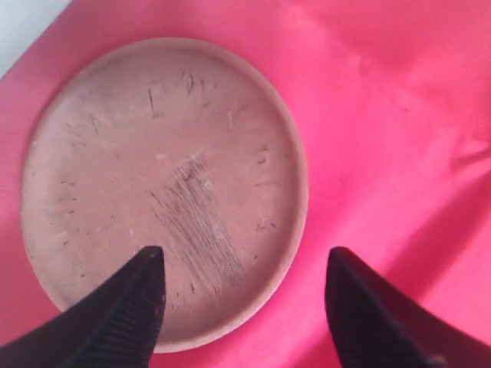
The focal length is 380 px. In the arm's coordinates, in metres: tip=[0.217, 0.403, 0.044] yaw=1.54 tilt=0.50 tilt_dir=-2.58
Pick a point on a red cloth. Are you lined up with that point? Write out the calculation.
Red cloth: at (382, 82)
Spot straight below the gripper: (274, 246)
Offset right in the picture ≈ 0.046 m
Offset up in the picture ≈ 0.075 m
Picture right, in the arm's axes = (cos(yaw), sin(yaw)) = (cos(1.54), sin(1.54)) = (0.031, 1.000)
Picture up, in the arm's axes = (-sin(yaw), cos(yaw)) = (-1.000, 0.031)
Move = offset right × picture right + offset up × picture up = 0.046 × (0.031, 1.000) + 0.075 × (-1.000, 0.031) = (-0.074, 0.048) m
New position = tip + move = (0.217, 0.403) + (-0.074, 0.048) = (0.143, 0.451) m
Distance to move = √((-0.074)² + 0.048²) = 0.088 m
Lined up (within 0.02 m)? 0.088 ≥ 0.02, so no
